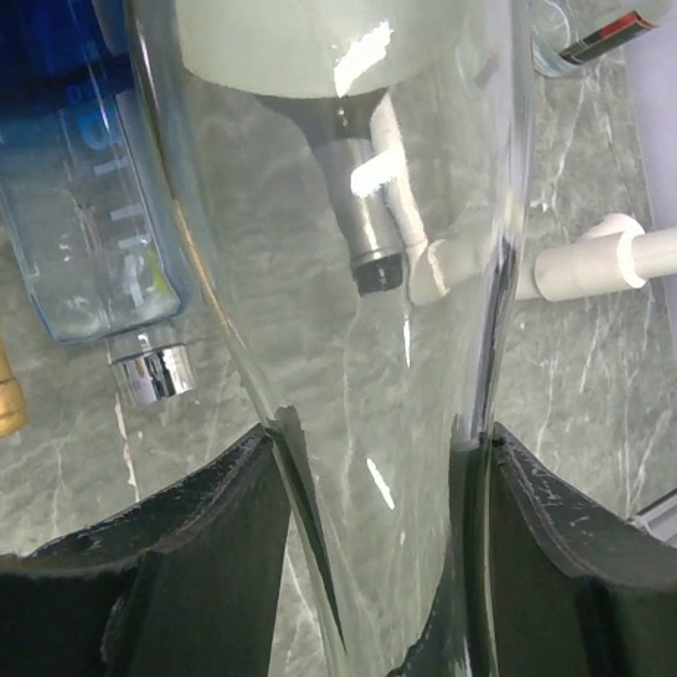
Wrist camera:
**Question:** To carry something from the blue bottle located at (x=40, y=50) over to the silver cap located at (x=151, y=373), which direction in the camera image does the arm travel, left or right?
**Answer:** right

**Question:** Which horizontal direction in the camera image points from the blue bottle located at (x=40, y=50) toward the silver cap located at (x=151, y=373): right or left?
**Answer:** right

